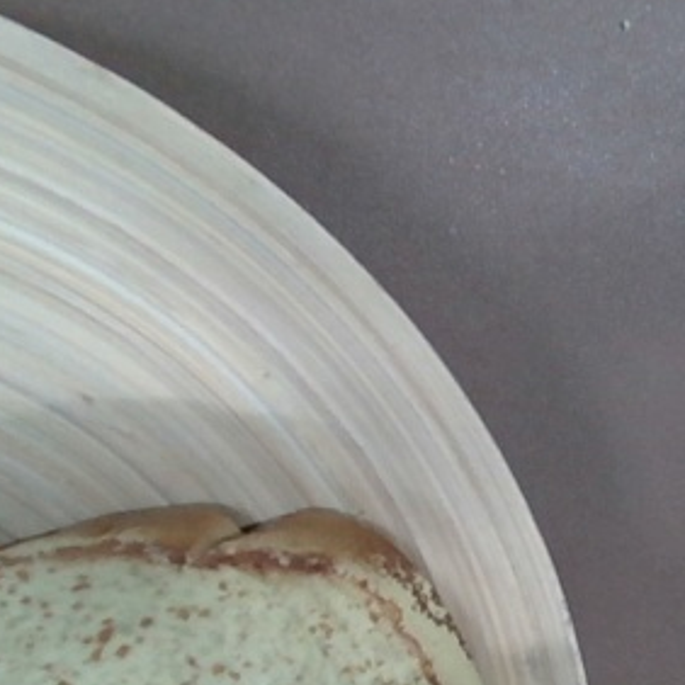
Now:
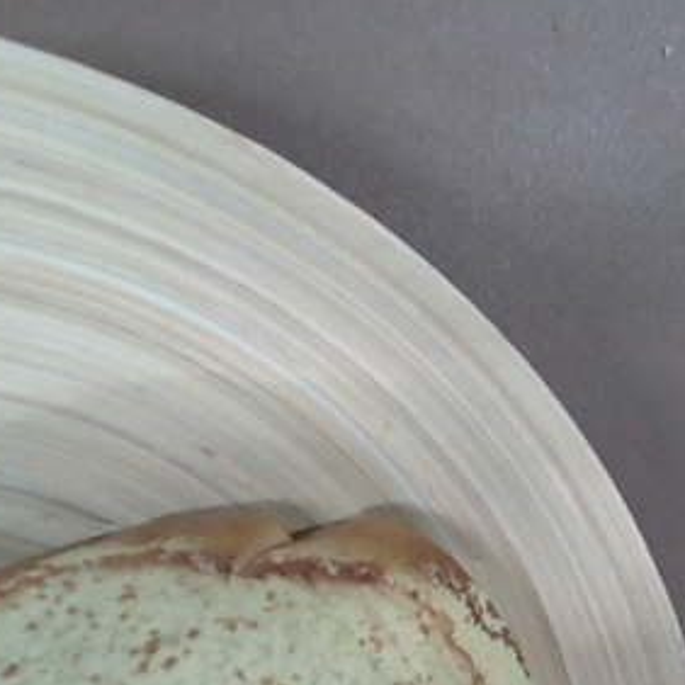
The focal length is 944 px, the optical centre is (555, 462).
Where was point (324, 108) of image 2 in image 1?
[274, 60]
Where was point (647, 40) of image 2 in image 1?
[606, 12]
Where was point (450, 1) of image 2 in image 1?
out of view
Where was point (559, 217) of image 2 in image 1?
[509, 185]
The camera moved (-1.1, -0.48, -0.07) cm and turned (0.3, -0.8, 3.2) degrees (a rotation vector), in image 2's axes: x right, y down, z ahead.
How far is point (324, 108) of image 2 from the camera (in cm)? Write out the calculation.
Same point in image 1: (274, 60)
Lens distortion: small
Corrected for the turn = (274, 60) rotated by (-0.3, 0.8, -3.2) degrees = (267, 83)
Disparity in x = 267 - 324 = -57 px
Pixels from centre = 267 - 555 = -288 px
Depth = (focal length * move right - pixels from centre * move ahead) / disparity = (944 * (-1.1) - (-288) * (-0.07)) / (-57) = (-1038.4 - 20.16) / (-57) = -1058.56 / (-57) = 18.6 cm
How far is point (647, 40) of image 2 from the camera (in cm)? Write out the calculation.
Same point in image 1: (606, 12)
Lens distortion: small
Corrected for the turn = (606, 12) rotated by (-0.3, 0.8, -3.2) degrees = (594, 15)
Disparity in x = 594 - 647 = -53 px
Pixels from centre = 594 - 555 = 39 px
Depth = (focal length * move right - pixels from centre * move ahead) / disparity = (944 * (-1.1) - 39 * (-0.07)) / (-53) = (-1038.4 - (-2.73)) / (-53) = -1035.67 / (-53) = 19.5 cm
